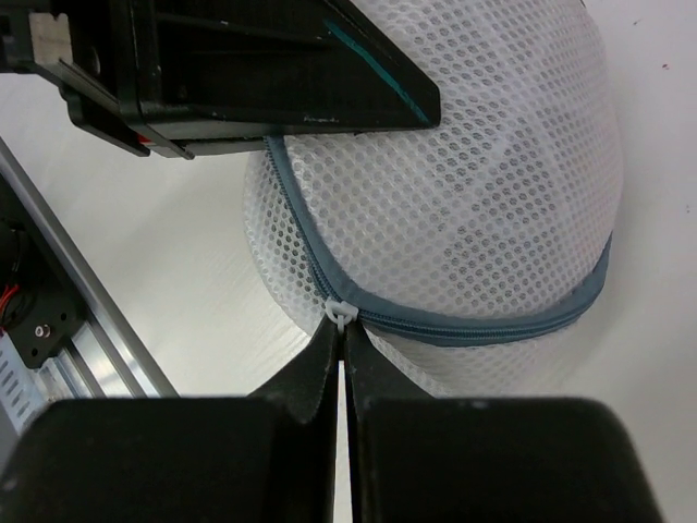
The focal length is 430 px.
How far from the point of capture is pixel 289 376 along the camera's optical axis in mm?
91

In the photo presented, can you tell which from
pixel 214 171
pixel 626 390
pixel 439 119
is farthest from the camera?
pixel 214 171

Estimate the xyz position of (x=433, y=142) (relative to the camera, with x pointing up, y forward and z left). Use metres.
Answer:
(0.038, 0.135, -0.028)

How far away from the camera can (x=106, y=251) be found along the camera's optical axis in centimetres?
33.6

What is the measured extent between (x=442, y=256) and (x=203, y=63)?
0.295 feet

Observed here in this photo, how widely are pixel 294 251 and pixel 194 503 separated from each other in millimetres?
115

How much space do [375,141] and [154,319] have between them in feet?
0.81

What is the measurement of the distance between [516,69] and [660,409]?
0.18 meters

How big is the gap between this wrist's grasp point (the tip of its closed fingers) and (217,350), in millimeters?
171

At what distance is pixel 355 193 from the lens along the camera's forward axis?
0.13 meters

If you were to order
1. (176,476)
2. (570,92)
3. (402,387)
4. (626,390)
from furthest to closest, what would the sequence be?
(626,390) → (570,92) → (402,387) → (176,476)

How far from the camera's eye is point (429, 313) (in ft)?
0.46

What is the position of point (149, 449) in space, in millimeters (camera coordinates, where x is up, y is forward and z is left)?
(-14, 32, 15)

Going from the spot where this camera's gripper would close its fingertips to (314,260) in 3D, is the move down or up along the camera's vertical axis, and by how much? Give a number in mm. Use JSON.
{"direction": "up", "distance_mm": 21}

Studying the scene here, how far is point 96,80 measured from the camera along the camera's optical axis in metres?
0.09

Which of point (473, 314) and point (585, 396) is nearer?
point (473, 314)

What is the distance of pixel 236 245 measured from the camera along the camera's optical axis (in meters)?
0.29

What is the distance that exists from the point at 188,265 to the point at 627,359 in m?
0.28

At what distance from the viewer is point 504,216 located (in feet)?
0.47

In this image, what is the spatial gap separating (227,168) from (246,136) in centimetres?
18.8

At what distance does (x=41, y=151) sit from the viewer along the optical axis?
1.229 ft

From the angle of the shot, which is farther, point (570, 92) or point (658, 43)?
point (658, 43)

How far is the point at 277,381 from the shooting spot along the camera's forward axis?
8.9cm

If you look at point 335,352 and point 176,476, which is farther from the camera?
point 335,352

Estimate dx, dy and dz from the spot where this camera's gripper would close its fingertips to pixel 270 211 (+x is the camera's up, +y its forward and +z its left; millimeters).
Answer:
(38, -4, 24)

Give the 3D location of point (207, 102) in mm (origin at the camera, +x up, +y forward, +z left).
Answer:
(43, 114, 37)

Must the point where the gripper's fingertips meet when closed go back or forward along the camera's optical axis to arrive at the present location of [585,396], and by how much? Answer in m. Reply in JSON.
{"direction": "forward", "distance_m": 0.067}
